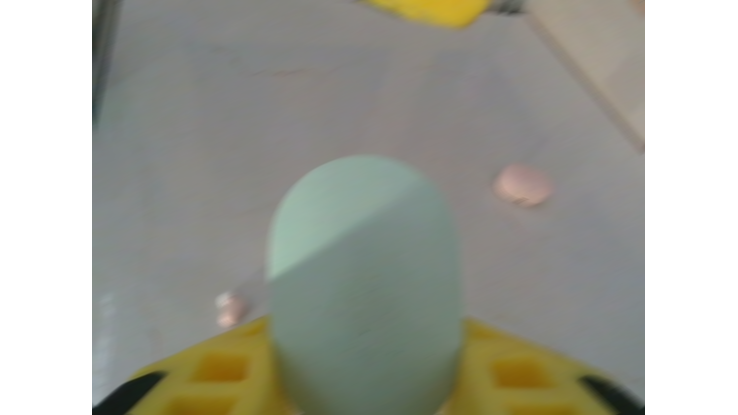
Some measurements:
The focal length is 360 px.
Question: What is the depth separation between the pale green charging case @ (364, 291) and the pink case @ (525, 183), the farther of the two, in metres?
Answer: Around 0.329 meters

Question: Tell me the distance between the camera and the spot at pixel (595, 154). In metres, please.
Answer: Around 0.500 meters

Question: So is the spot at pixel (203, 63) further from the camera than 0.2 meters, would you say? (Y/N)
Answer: Y

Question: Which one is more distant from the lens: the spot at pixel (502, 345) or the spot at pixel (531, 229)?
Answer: The spot at pixel (531, 229)

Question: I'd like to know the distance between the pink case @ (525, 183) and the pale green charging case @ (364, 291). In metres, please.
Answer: Around 0.376 meters

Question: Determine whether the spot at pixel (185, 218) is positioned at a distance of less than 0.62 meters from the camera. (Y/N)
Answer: Y

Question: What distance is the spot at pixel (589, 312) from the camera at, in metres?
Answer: Around 0.351 meters

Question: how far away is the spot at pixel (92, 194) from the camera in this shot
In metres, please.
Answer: Around 0.312 meters

